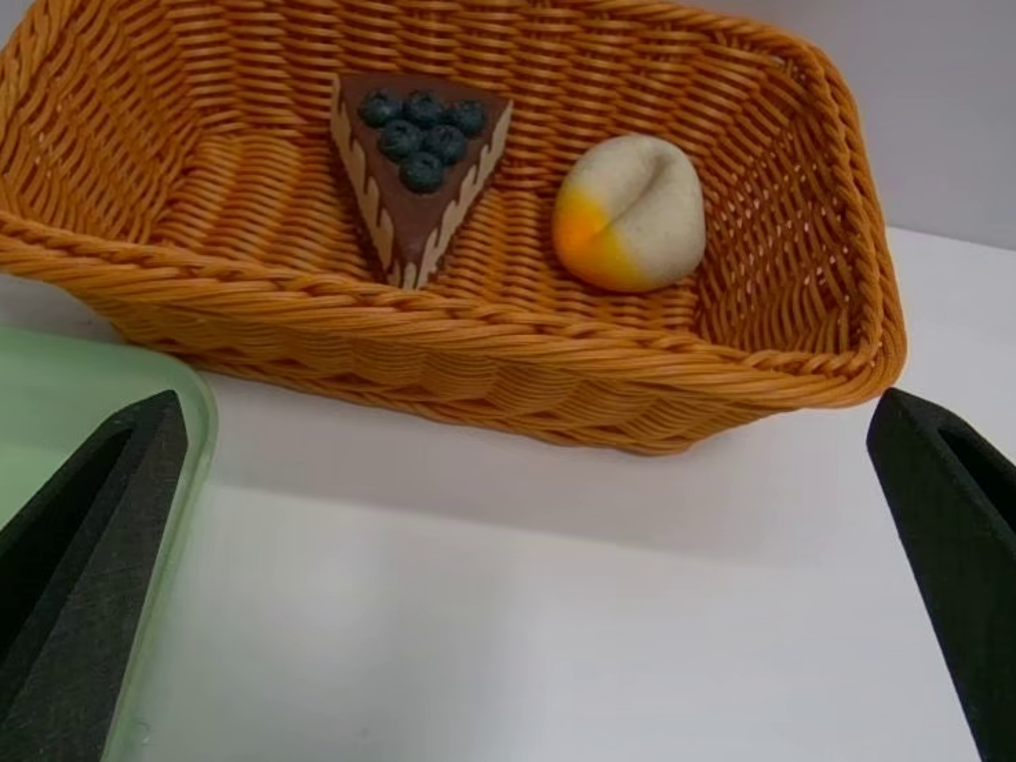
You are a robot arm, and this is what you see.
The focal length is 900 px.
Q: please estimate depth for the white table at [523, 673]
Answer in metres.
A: 0.289 metres
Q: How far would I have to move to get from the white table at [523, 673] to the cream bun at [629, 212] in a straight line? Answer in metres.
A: 0.185 metres
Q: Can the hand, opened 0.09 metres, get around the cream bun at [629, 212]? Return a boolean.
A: true
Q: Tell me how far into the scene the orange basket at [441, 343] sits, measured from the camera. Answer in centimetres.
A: 25.4 centimetres
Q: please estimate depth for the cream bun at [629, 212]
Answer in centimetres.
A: 35.3 centimetres
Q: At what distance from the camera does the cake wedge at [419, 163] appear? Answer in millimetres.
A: 327 millimetres
